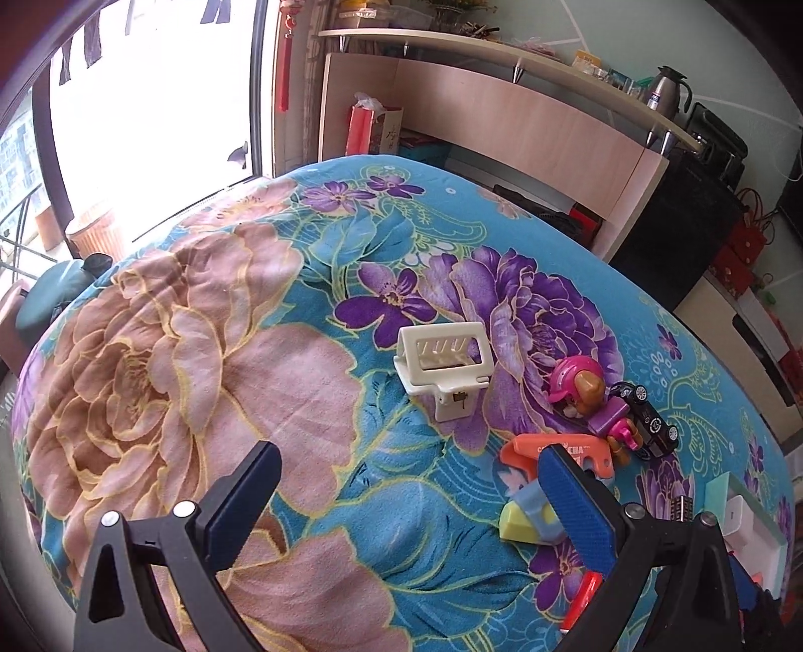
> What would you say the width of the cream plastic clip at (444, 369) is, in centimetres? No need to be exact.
Probably around 5 centimetres.
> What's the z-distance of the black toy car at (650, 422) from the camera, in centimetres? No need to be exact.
Maybe 16 centimetres.
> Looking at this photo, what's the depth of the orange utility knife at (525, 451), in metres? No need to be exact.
It's 0.15 metres away.
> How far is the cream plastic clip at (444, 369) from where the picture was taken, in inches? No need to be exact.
Looks like 6 inches.
